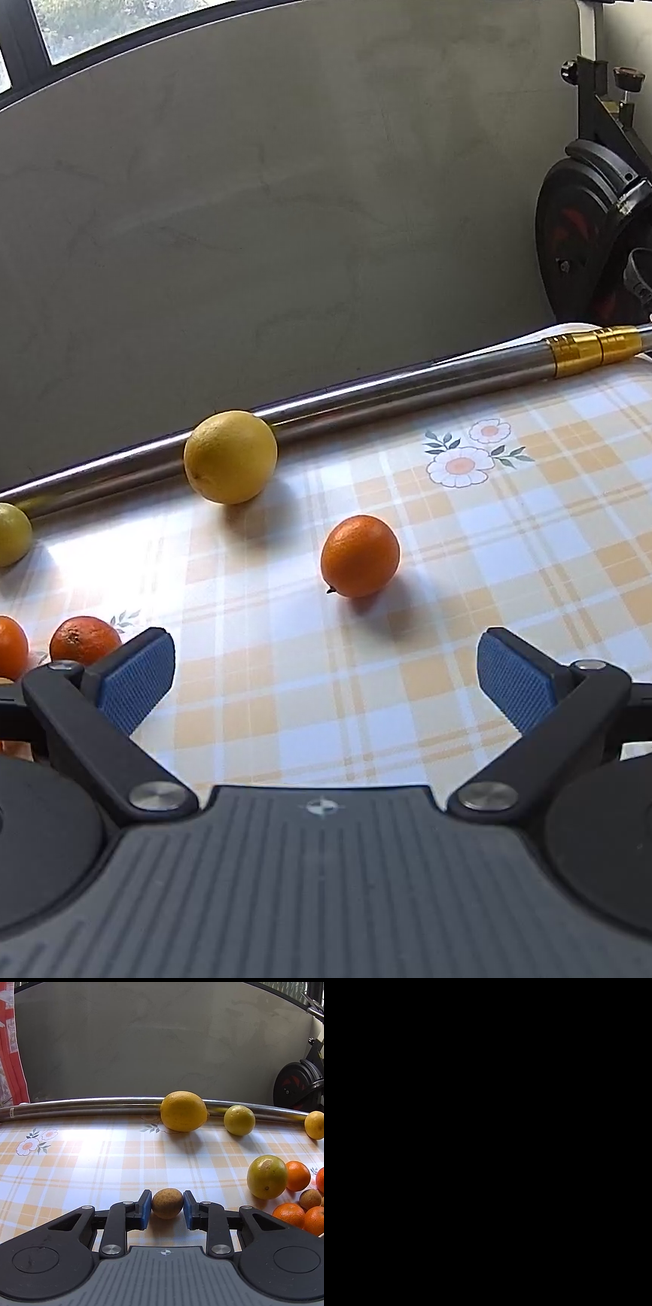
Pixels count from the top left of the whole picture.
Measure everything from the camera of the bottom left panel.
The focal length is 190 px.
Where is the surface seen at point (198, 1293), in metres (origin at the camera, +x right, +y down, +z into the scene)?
(0.010, 0.041, 0.038)

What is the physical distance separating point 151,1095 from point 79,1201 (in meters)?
1.240

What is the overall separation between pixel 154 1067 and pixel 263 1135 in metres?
1.075

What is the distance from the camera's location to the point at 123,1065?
45.87 inches

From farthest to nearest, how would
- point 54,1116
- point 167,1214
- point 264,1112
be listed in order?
point 264,1112
point 54,1116
point 167,1214

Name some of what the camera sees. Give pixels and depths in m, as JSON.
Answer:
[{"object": "small brown round fruit", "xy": [167, 1202], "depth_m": 0.133}, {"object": "checked tablecloth", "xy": [82, 1169], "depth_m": 0.196}, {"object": "metal pole", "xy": [82, 1106], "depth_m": 0.270}]

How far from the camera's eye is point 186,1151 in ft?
0.752

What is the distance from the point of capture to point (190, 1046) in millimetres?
1111

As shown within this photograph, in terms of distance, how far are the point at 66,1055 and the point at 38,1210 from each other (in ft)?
4.121

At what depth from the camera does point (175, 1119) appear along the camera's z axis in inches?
9.16

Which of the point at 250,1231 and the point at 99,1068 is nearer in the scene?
the point at 250,1231

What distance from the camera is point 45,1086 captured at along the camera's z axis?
1.168 m

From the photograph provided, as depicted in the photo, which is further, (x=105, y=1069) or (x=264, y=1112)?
(x=105, y=1069)

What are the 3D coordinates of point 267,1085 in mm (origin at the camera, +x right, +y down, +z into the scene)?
(856, -487, 1287)

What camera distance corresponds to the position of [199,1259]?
0.054 m

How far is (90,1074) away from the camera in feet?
3.873

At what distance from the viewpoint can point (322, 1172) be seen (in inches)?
7.02

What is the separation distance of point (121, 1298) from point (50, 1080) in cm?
147.7
